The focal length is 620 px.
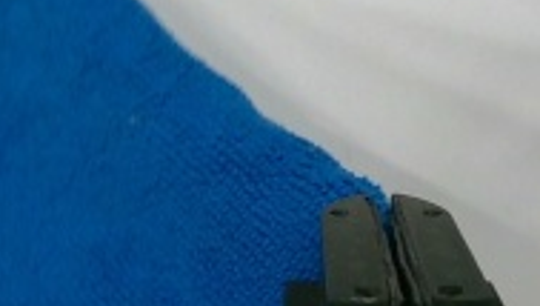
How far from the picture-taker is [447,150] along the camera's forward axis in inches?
6.51

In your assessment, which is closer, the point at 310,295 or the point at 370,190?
the point at 310,295

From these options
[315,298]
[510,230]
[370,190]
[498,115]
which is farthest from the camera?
[498,115]

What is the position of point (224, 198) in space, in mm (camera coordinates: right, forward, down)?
(-10, 139, 10)

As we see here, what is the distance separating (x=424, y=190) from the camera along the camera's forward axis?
15.9 centimetres

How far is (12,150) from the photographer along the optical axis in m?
0.17

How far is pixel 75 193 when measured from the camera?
162 mm

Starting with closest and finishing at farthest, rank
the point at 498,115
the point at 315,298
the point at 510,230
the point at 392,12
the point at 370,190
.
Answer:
the point at 315,298 → the point at 370,190 → the point at 510,230 → the point at 498,115 → the point at 392,12

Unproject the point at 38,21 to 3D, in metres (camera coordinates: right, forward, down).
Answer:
(-0.063, 0.181, -0.036)

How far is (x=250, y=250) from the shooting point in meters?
0.13

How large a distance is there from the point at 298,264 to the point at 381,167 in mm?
54

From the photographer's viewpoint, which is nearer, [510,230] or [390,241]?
[390,241]

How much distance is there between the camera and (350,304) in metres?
0.07

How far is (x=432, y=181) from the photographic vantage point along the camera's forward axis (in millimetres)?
160

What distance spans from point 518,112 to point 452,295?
0.11 m

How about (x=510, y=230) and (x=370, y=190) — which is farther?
(x=510, y=230)

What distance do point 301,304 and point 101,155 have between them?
96 mm

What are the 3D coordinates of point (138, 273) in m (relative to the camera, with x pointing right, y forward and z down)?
(-0.029, 0.139, 0.027)

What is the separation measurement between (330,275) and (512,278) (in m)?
0.08

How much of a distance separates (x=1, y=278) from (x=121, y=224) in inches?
1.20

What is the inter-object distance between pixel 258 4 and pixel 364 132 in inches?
2.51

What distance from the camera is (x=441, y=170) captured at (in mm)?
162

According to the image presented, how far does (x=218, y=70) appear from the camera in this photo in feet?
0.64
